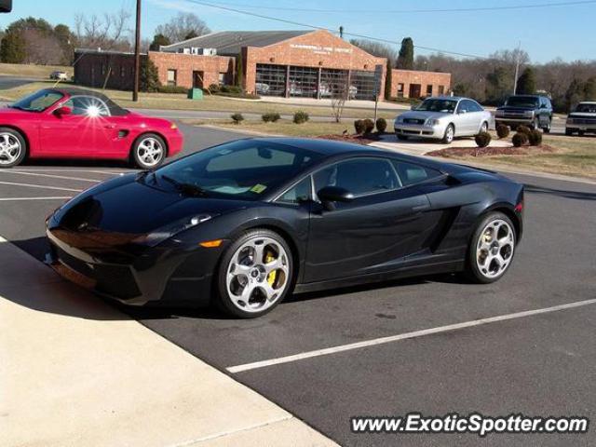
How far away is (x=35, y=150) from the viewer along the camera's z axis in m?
12.3

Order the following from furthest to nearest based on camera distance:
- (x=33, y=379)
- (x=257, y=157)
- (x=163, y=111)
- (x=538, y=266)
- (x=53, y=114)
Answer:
(x=163, y=111) > (x=53, y=114) > (x=538, y=266) > (x=257, y=157) > (x=33, y=379)

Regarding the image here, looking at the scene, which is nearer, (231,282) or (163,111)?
(231,282)

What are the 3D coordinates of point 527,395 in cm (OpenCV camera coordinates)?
(140, 105, 430)

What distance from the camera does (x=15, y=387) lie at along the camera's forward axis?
399 cm

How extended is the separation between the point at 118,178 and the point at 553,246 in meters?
5.42

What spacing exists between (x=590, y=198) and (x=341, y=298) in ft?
30.5

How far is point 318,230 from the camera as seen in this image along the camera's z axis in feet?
18.4

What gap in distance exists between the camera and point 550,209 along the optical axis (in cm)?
1183

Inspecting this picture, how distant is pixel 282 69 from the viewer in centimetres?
7394

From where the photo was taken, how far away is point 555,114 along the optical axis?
71188 millimetres

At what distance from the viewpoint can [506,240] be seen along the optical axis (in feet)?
22.8

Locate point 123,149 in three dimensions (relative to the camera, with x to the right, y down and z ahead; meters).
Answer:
(-3.21, -1.36, 13.02)

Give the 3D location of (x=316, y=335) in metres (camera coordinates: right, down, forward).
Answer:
(0.13, 0.81, 5.12)

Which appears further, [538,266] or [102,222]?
[538,266]

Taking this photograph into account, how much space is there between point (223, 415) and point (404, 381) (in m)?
1.23

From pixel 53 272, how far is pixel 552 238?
20.7ft

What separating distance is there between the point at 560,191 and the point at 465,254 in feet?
28.7

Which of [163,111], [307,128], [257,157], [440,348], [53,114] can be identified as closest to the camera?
[440,348]

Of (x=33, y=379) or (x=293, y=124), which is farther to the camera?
(x=293, y=124)

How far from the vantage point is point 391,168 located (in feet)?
20.7

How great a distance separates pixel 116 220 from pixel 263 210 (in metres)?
1.09

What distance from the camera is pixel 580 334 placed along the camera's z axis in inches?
217
